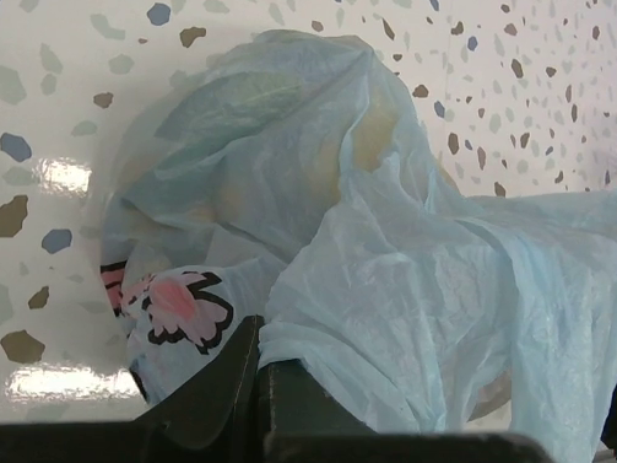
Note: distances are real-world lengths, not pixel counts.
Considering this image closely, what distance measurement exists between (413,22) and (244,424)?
1.316ft

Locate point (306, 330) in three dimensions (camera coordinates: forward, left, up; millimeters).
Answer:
(119, 1, -25)

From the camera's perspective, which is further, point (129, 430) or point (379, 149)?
point (379, 149)

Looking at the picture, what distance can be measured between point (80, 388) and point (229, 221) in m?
0.131

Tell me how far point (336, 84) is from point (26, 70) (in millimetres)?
160

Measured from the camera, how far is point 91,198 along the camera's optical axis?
0.258m

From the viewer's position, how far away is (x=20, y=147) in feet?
0.783

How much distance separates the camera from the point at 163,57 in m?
0.283

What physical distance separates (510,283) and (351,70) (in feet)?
0.453

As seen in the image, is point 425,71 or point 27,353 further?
point 425,71

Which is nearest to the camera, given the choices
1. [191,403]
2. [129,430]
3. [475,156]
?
[129,430]

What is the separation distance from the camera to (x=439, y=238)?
13.8cm

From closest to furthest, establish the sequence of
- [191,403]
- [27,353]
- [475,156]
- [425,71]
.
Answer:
[191,403] → [27,353] → [425,71] → [475,156]

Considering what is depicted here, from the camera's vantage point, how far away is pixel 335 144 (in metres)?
0.205

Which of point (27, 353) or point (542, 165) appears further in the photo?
point (542, 165)

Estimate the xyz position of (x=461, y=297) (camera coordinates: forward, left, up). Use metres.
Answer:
(0.131, -0.041, -0.018)

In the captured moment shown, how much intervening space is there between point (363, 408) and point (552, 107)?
20.20 inches

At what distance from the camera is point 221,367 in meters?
0.099

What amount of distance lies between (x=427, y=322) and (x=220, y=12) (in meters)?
0.257

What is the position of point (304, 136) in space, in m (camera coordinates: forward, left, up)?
(0.208, 0.002, 0.041)

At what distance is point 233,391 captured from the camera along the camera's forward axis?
8.6cm

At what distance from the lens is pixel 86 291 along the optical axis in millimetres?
254

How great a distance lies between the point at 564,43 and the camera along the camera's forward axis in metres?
0.540
